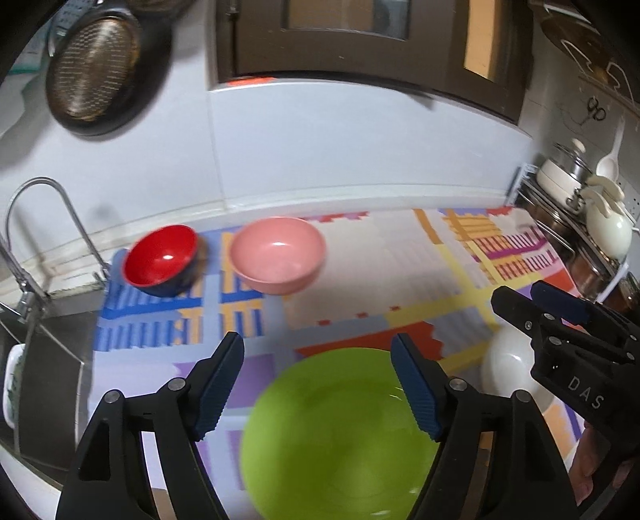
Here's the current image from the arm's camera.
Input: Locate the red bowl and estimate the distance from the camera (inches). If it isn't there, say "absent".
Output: 162,260, 12.5 in
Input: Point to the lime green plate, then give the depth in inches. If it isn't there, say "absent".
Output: 336,436, 7.7 in
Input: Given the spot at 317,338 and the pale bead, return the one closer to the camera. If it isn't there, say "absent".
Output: absent
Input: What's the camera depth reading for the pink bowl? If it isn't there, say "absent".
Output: 13.8 in.
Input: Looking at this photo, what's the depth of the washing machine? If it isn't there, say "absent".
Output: absent
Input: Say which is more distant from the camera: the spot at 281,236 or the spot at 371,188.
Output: The spot at 371,188.
